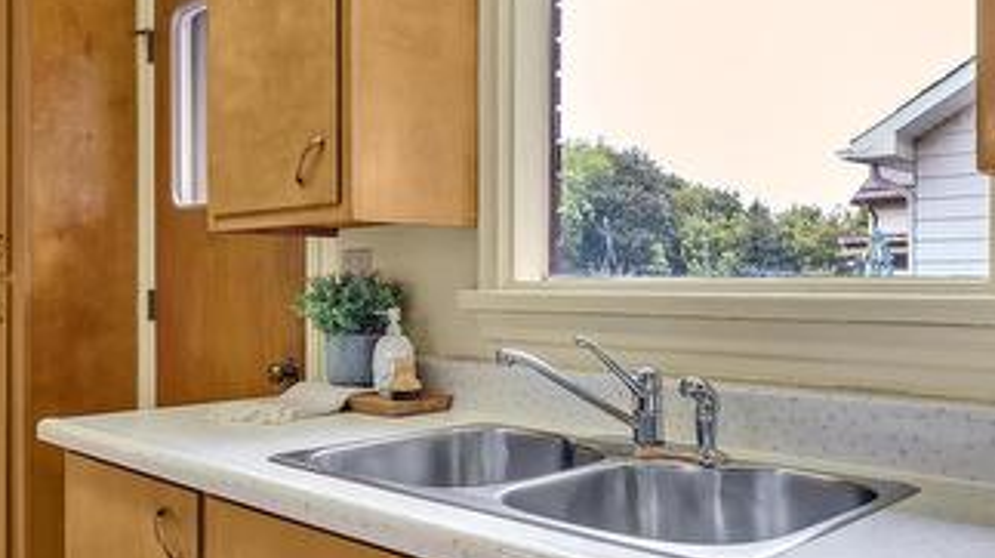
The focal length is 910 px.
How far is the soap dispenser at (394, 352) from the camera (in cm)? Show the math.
Edge pixels: (391, 308), (406, 395)
Physical size ≈ 18.3 cm
Apparent size = sqrt((406 - 391)^2 + (395 - 308)^2) = 88 px
Depth = focal length * physical size / apparent size = 910 * 18.3 / 88 = 189.2 cm
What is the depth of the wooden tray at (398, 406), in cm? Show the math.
Edge pixels: (345, 404), (452, 405)
Physical size ≈ 21.7 cm
Apparent size = sqrt((452 - 345)^2 + (405 - 404)^2) = 107 px
Depth = focal length * physical size / apparent size = 910 * 21.7 / 107 = 184.6 cm
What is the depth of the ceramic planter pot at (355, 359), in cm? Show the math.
Edge pixels: (323, 335), (381, 335)
Physical size ≈ 12.8 cm
Apparent size = 381 - 323 = 58 px
Depth = focal length * physical size / apparent size = 910 * 12.8 / 58 = 200.8 cm
